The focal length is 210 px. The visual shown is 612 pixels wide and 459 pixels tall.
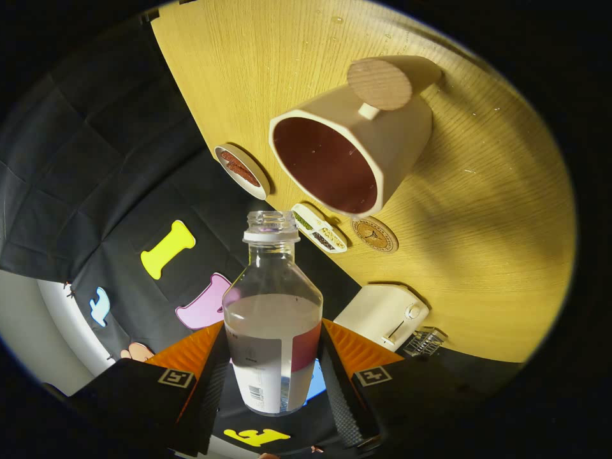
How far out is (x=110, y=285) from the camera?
693 millimetres

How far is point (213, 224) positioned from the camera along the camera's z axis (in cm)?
79.4

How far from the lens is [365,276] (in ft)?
2.03

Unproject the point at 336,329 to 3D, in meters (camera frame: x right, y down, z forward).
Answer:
(0.022, 0.074, 0.121)

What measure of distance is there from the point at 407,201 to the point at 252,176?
1.337 ft

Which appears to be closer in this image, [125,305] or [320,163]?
[320,163]

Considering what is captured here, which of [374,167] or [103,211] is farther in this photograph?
[103,211]

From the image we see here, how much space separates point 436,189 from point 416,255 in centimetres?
17.2

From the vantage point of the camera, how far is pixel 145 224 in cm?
79.4

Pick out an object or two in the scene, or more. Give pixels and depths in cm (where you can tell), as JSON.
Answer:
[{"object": "round patterned coaster", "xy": [375, 234], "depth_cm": 36.4}, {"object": "white toaster", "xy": [384, 313], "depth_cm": 41.9}, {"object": "cream cup", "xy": [354, 150]}, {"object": "small round dish", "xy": [241, 170]}, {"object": "wooden table", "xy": [488, 210]}, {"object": "small clear glass holder", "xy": [425, 341]}]

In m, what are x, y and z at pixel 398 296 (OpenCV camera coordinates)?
(0.216, 0.170, 0.426)

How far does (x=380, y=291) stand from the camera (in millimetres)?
481

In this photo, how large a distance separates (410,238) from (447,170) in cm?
16.4

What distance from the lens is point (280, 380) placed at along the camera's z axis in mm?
96

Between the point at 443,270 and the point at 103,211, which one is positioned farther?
the point at 103,211

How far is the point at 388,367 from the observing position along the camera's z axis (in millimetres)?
68

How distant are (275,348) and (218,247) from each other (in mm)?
744

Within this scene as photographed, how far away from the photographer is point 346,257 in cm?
60.0
